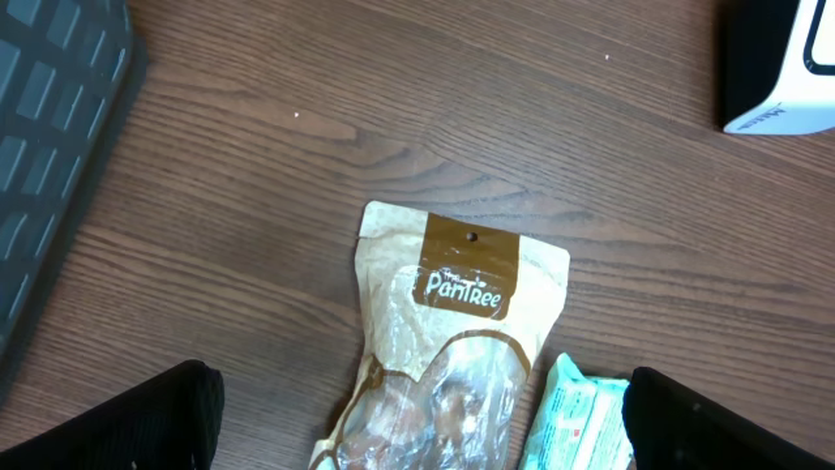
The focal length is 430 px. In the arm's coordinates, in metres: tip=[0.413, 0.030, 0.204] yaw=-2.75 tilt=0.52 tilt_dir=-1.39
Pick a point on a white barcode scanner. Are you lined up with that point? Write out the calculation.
White barcode scanner: at (780, 30)
Going straight down, the gripper lands at: (384, 301)
Offset right in the picture: about 0.256 m
Offset up in the picture: about 0.179 m
Picture right, in the arm's axes = (cos(yaw), sin(yaw)) = (cos(-2.75), sin(-2.75)) = (-0.924, -0.382)
Picture up, in the arm's axes = (-sin(yaw), cos(yaw)) = (0.382, -0.924)
Move = offset right * picture right + offset up * picture up = 0.256 * (-0.924, -0.382) + 0.179 * (0.382, -0.924) = (-0.168, -0.263) m
New position = tip + move = (0.413, 0.030) + (-0.168, -0.263) = (0.245, -0.233) m
Length of the move = sqrt((-0.168)^2 + (-0.263)^2) = 0.312 m
Lined up (within 0.02 m)? 0.312 >= 0.02, so no
